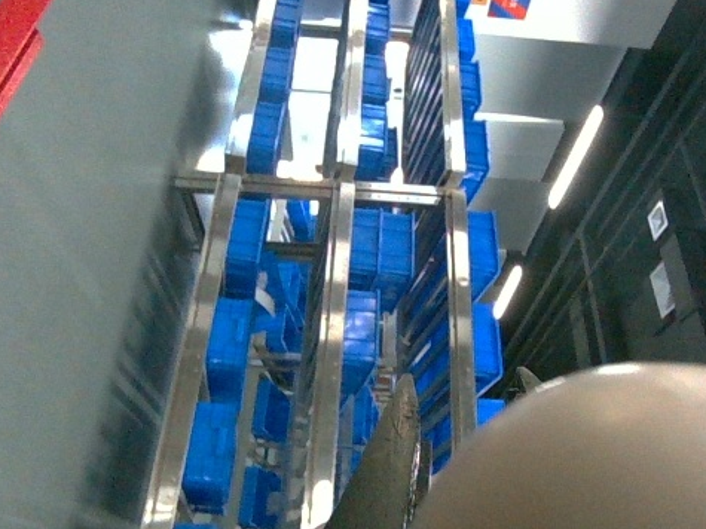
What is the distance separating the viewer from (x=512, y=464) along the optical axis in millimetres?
74

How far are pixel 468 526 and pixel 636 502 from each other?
0.02 meters

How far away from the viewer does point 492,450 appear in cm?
7.8

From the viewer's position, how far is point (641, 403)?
74 mm

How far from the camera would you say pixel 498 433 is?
8.0 centimetres

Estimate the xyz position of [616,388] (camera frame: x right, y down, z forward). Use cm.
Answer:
(3.5, 1.7, 7.7)

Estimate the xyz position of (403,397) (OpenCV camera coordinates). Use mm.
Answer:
(9, 23, 104)

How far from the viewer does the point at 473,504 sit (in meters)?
0.07

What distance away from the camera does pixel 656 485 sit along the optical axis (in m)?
0.07

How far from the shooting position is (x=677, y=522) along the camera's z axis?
0.06 metres

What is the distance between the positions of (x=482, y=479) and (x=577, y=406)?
0.02 meters

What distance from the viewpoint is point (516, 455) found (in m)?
0.07

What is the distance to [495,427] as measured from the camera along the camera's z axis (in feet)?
0.27

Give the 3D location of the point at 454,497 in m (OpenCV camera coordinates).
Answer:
(0.013, 0.030, 0.077)
